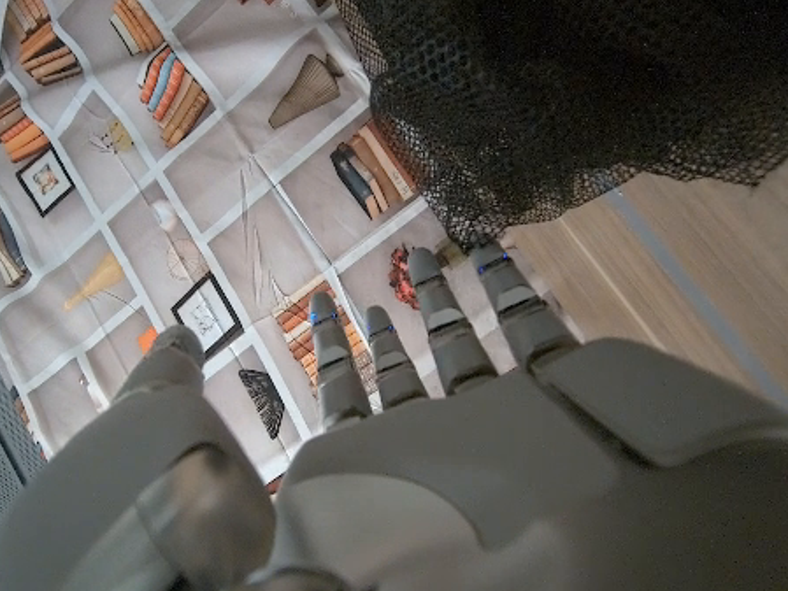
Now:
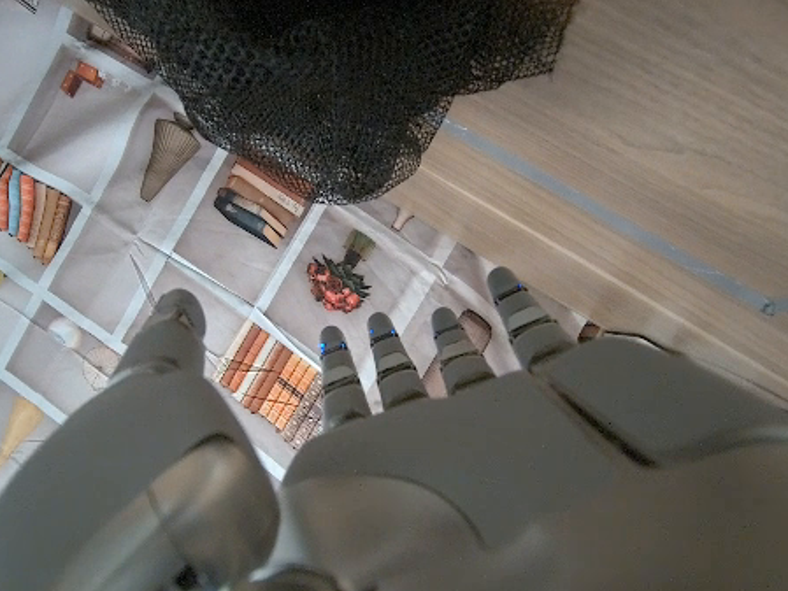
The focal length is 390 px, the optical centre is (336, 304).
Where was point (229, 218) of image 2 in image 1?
[339, 174]
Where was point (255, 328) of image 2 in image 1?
[324, 285]
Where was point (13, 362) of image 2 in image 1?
[114, 220]
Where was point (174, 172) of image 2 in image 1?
[307, 110]
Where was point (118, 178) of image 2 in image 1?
[255, 95]
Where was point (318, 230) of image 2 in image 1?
[417, 221]
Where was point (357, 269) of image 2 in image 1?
[439, 273]
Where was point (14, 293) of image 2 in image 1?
[135, 162]
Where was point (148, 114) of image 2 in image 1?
[303, 46]
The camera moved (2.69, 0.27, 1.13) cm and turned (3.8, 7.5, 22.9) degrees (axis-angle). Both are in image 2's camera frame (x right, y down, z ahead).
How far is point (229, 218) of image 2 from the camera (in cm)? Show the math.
In image 1: (339, 174)
Lens distortion: small, but non-square pixels can throw off triangulation
Depth by eye ≈ 59.9 cm
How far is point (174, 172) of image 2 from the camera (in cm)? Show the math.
In image 1: (307, 110)
Lens distortion: small, but non-square pixels can throw off triangulation
Depth by eye ≈ 61.3 cm
